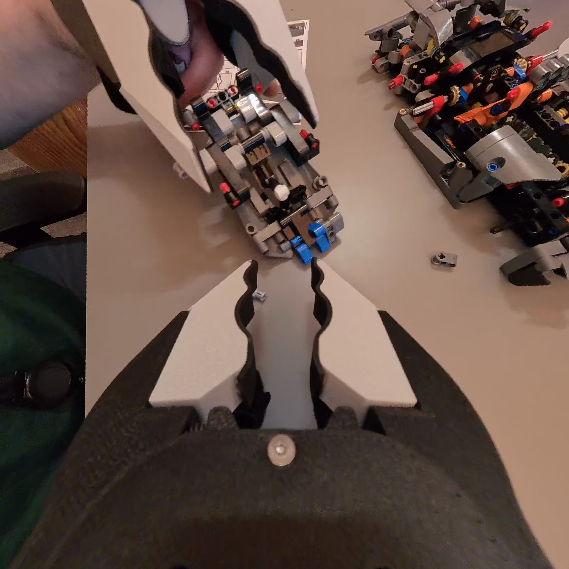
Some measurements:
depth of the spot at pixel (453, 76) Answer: 7.1 inches.
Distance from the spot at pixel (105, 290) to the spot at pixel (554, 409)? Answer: 13.1 inches.
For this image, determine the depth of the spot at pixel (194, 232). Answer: 8.5 inches.
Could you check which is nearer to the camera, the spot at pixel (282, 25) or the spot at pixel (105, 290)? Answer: The spot at pixel (282, 25).
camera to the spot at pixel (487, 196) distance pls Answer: 7.2 inches.
